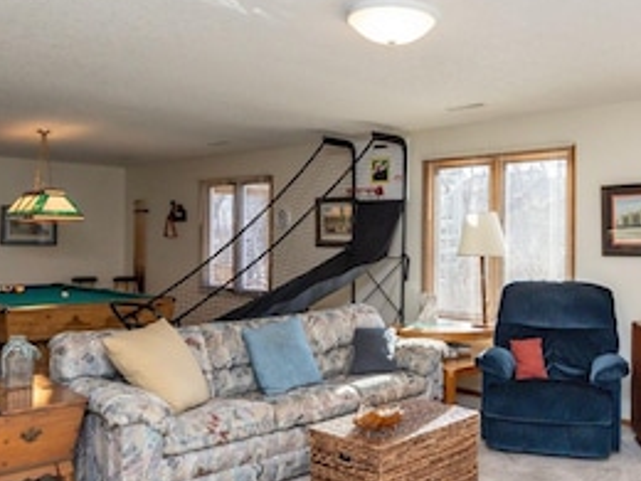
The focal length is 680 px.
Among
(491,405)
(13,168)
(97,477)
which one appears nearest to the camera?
(97,477)

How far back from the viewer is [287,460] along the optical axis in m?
3.78

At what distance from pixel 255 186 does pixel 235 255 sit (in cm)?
93

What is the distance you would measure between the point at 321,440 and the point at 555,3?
2.28 m

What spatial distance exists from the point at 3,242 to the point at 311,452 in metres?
7.66

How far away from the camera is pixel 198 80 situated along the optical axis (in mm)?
4930

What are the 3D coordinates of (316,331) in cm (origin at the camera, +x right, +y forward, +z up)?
(1, 465, -62)

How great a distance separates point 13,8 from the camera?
364 cm

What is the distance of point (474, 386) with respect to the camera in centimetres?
583

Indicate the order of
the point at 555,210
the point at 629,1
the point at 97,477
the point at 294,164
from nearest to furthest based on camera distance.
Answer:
the point at 629,1
the point at 97,477
the point at 555,210
the point at 294,164

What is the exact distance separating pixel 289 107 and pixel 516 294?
7.79ft

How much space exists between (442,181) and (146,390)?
3558mm

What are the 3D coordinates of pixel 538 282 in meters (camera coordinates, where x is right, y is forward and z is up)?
(1.64, 4.88, -0.31)

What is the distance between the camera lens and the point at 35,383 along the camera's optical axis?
11.9ft

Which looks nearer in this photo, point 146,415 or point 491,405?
point 146,415

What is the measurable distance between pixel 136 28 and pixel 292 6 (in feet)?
3.11

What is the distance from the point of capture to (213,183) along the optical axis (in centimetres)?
907

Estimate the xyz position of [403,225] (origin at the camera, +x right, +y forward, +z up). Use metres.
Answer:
(0.82, 6.47, 0.13)

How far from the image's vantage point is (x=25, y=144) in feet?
27.8

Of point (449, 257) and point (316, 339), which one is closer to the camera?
point (316, 339)

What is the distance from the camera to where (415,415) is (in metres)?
3.42

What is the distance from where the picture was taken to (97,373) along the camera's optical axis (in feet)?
12.5
